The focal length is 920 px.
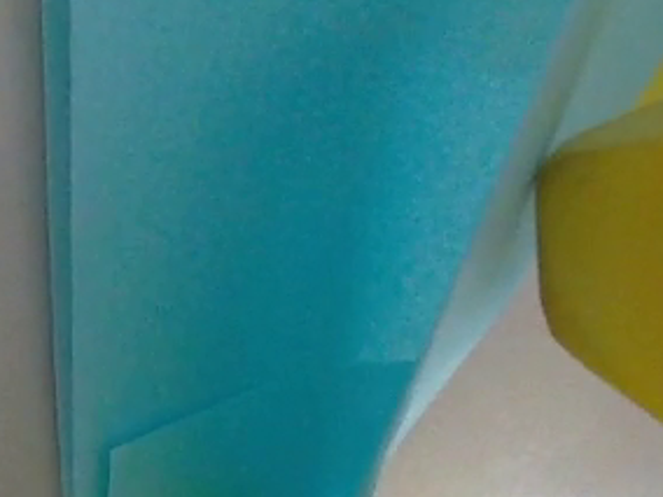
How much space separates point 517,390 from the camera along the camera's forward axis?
0.121 m

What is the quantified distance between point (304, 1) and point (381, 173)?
0.020m

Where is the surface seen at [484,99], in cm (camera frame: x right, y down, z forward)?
(1.8, -1.8, 11.0)

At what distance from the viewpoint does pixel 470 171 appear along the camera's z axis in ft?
0.355

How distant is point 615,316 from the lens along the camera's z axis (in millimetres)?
67

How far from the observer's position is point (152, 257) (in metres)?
0.082

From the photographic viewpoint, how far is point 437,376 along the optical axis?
4.32 inches

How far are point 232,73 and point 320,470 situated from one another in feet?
0.136

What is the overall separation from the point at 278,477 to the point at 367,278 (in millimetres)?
23

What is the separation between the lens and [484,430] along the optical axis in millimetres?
117

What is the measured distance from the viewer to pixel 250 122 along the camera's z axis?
88 mm

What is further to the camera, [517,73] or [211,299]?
[517,73]

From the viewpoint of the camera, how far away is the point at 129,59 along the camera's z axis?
7.9 centimetres

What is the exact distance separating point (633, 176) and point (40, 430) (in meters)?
0.052

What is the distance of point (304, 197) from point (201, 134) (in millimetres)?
14

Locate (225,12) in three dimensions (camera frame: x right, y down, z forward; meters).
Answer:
(-0.010, -0.022, 0.085)

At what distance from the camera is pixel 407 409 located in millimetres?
104

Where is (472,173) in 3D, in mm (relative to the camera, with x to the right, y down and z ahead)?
(16, -9, 108)
